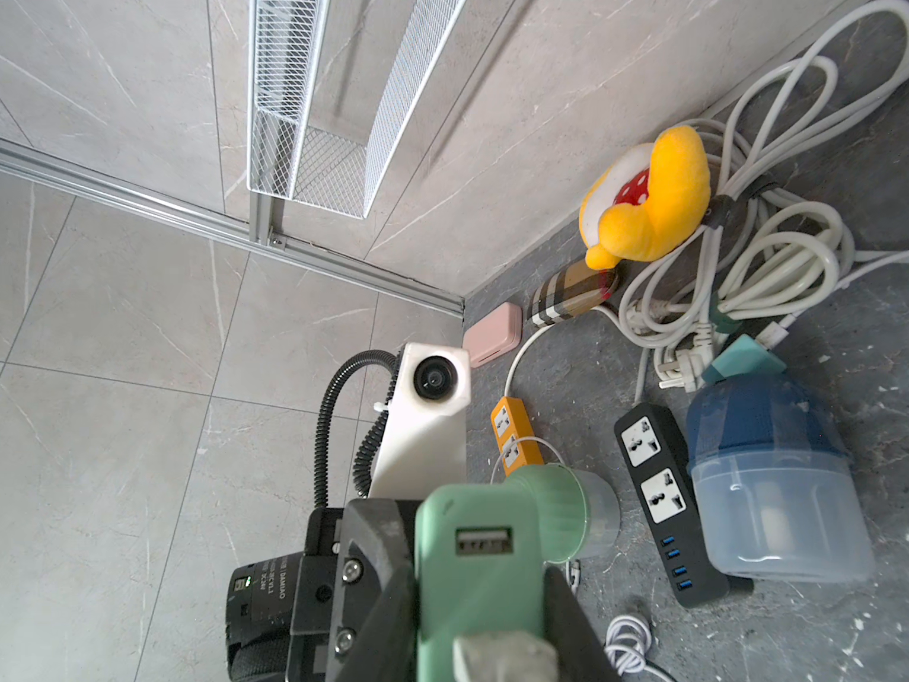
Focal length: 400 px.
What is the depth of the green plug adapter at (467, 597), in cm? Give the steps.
Physical span ~ 2.5 cm
Endpoints: (419, 598), (543, 596)
Span in pixels = sqrt((543 - 419)**2 + (598 - 596)**2) = 124 px
Depth = focal length * physical span / span in pixels = 400 * 2.5 / 124 = 8.1 cm
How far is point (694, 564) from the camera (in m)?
0.313
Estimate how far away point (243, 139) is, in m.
0.557
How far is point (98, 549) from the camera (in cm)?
56.9
